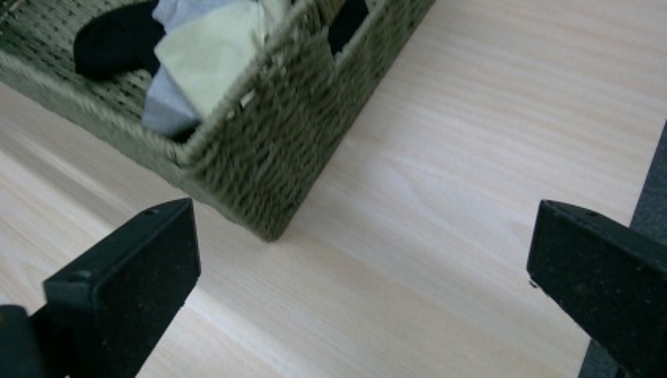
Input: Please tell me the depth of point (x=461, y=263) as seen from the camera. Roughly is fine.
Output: 21 centimeters
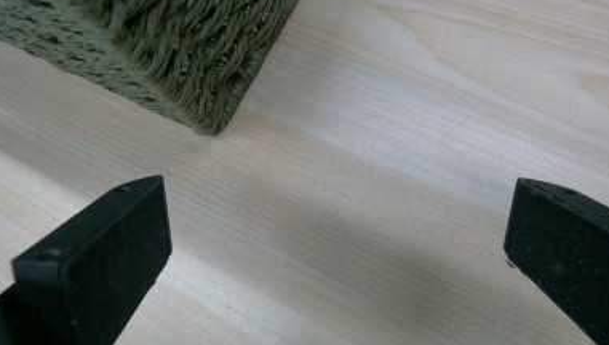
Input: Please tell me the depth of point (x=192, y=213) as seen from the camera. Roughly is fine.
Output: 15 centimeters
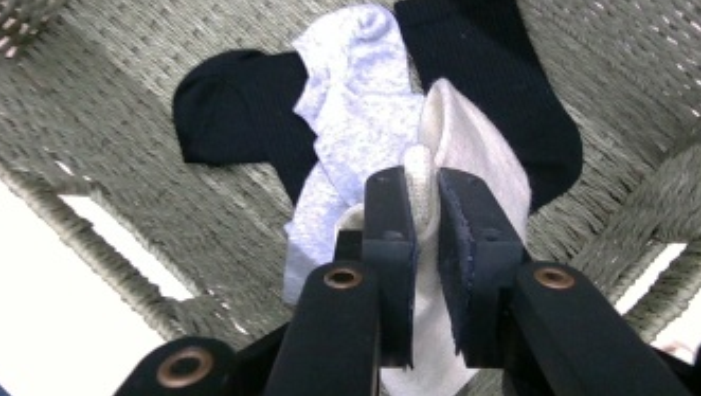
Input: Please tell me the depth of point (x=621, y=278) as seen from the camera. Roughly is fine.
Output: 21 centimeters
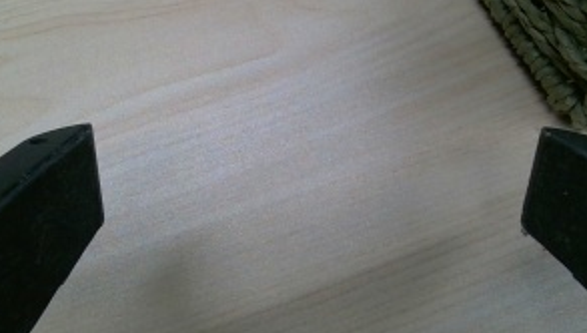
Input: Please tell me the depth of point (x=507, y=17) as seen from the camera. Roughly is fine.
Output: 14 centimeters
